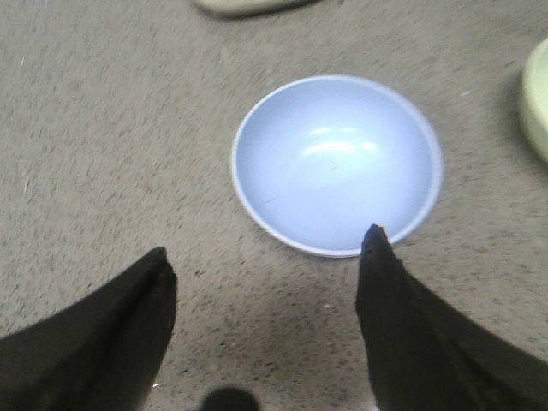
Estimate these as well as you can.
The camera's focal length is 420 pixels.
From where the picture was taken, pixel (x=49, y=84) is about 40 centimeters away.
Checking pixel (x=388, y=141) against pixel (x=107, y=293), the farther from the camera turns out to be pixel (x=388, y=141).
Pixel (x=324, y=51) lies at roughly 39 centimeters from the camera.
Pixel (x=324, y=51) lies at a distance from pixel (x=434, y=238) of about 20 centimeters.
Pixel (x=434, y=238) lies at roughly 30 centimeters from the camera.
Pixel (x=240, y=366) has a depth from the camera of 27 centimeters.
